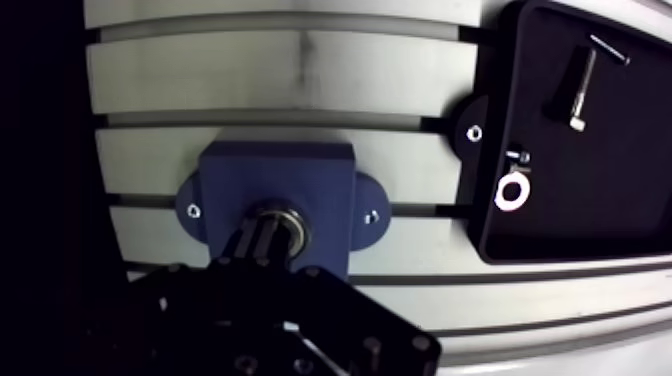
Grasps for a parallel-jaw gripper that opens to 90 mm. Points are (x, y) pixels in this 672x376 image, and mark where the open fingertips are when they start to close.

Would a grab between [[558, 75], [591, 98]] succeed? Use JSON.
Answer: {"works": true}

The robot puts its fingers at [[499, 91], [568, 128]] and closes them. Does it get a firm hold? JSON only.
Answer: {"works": false, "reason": "blocked"}

